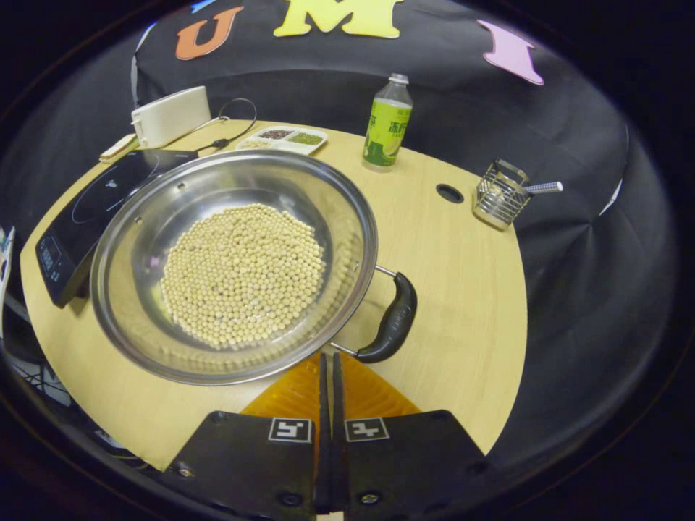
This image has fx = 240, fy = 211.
<question>For my depth test, please say which of pixel <297, 335> and pixel <318, 215> is the farther object.</question>
<answer>Pixel <318, 215>.</answer>
<question>Is pixel <381, 229> set back farther from the camera than pixel <486, 388>? True or false?</question>
<answer>True.</answer>
<question>Estimate how far from the lens pixel <382, 364> is. Roughly is fine.</question>
<answer>Approx. 8 inches.</answer>
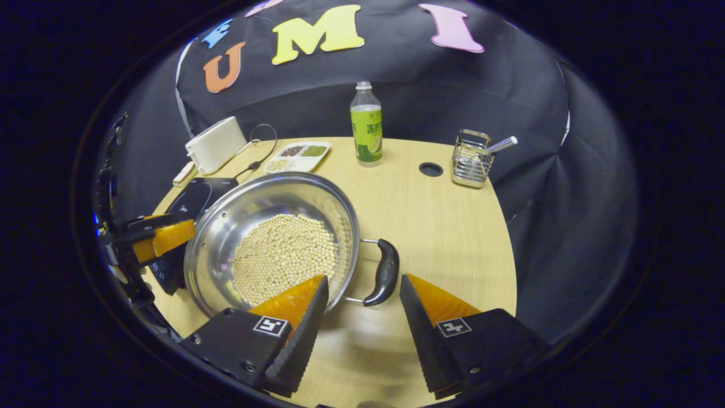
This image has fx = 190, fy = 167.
<question>For my depth test, please say which of pixel <374, 89> and pixel <249, 225> is the farther object.</question>
<answer>Pixel <374, 89>.</answer>
<question>Is pixel <444, 127> set back farther from the camera than pixel <426, 340>? True or false?</question>
<answer>True.</answer>
<question>Estimate how far from the lens pixel <328, 197> is. Roughly is fine.</question>
<answer>Approx. 10 inches.</answer>
